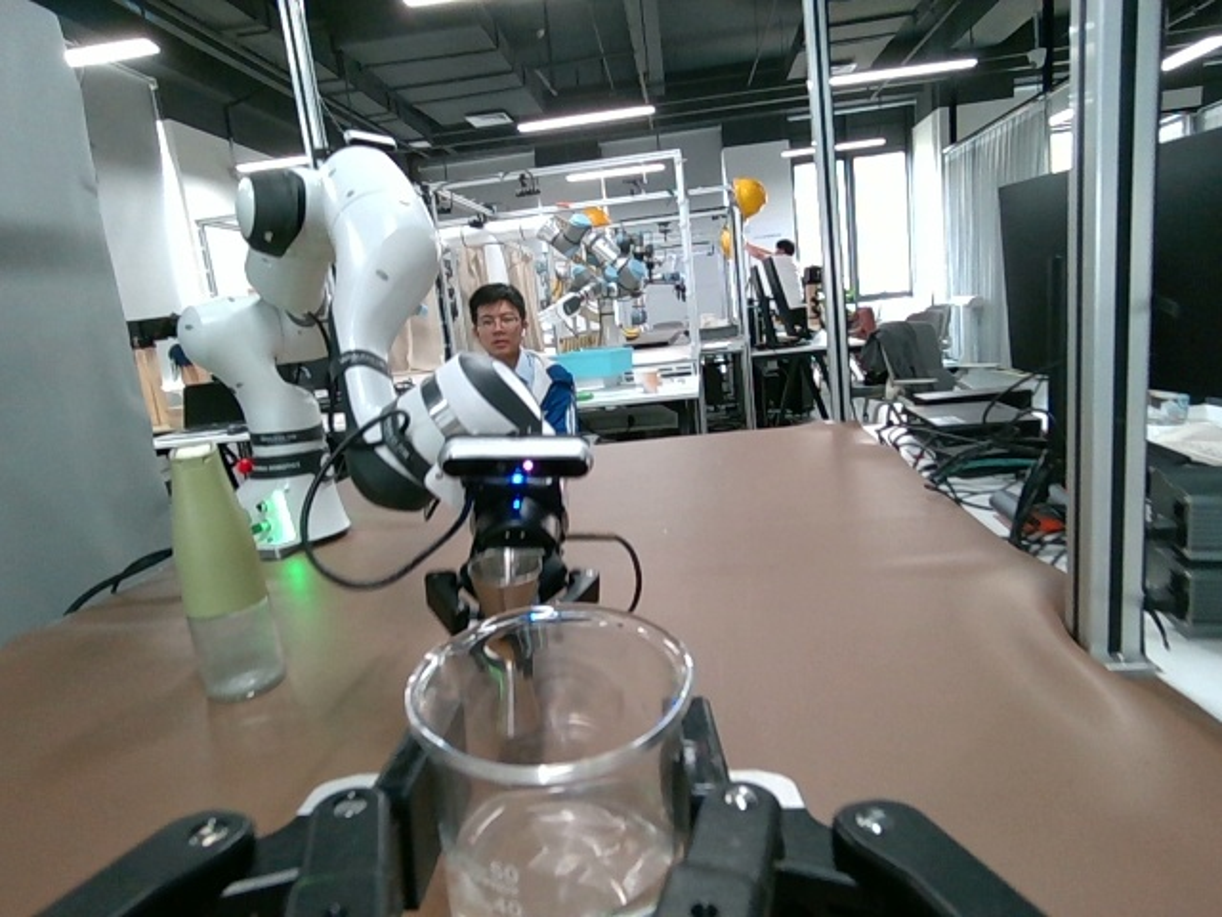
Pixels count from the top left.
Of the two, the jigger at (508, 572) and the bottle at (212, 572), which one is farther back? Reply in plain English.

In terms of distance to the camera, between the jigger at (508, 572) and the bottle at (212, 572) the larger belongs to the bottle.

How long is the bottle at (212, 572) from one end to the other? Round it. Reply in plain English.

In the real world, the longest dimension of the bottle at (212, 572) is about 24cm.

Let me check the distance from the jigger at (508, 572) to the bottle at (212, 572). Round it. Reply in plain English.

The bottle at (212, 572) lies at a distance from the jigger at (508, 572) of about 34cm.

